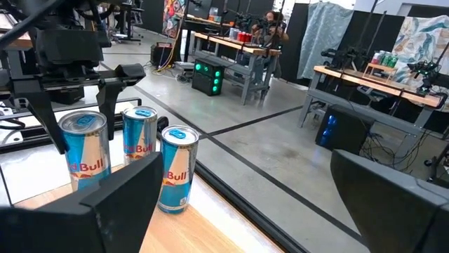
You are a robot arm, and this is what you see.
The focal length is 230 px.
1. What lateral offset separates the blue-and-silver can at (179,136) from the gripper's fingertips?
Left 7.5 centimeters
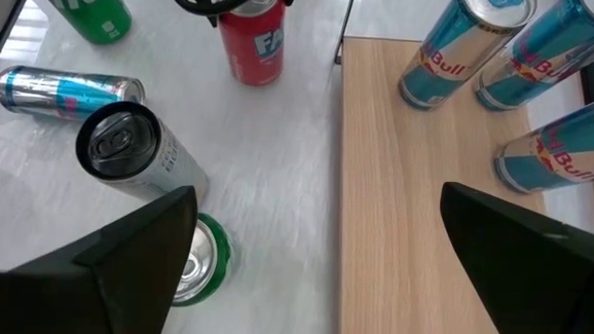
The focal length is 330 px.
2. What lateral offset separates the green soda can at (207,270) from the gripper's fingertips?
Left 6.4 centimeters
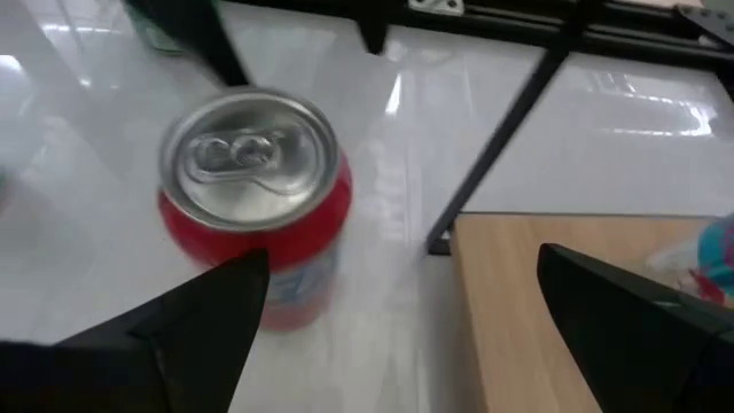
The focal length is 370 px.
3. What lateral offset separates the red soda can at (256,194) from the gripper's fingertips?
Left 4.2 centimeters
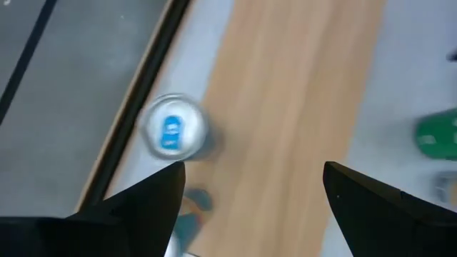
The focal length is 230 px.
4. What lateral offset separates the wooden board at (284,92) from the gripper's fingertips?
Right 5.9 centimeters
